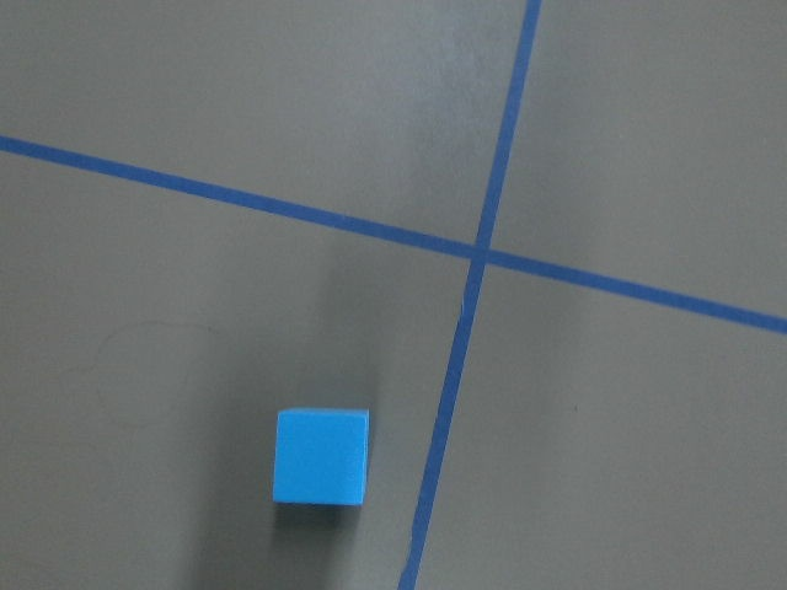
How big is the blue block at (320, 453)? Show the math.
Physical size: about 5.1 cm
Endpoints: (319, 502), (322, 408)
Apparent size = sqrt((322 - 319)^2 + (502 - 408)^2) = 94 px
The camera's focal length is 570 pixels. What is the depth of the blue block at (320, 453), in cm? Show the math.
Distance from the camera = focal length * physical size / apparent size = 570 * 5.1 / 94 = 30.9 cm
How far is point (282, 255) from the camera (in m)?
0.383
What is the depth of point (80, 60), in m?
0.400
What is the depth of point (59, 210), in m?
0.385
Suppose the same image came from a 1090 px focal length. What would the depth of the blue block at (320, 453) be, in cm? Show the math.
Distance from the camera = focal length * physical size / apparent size = 1090 * 5.1 / 94 = 59.1 cm
